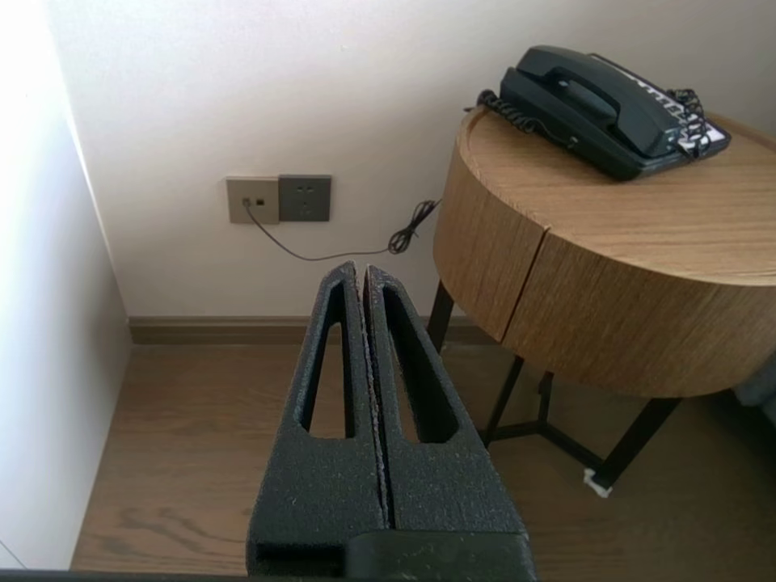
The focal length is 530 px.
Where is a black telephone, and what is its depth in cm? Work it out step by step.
Position in the image: (638, 128)
Edge pixels: (503, 78), (710, 155)
Size in pixels = √((710 − 503)² + (155 − 78)²) = 221 px
Real size ≈ 24.0 cm
Depth = focal length × real size ÷ size in pixels = 530 × 24.0 ÷ 221 = 57.6 cm
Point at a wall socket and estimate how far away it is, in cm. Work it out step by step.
Position in the image: (246, 188)
Edge pixels: (228, 200), (278, 200)
Size in pixels = 278 − 228 = 50 px
Real size ≈ 8.8 cm
Depth = focal length × real size ÷ size in pixels = 530 × 8.8 ÷ 50 = 93.3 cm
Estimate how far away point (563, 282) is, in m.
0.493
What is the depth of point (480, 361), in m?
1.131
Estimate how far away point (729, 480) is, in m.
0.927
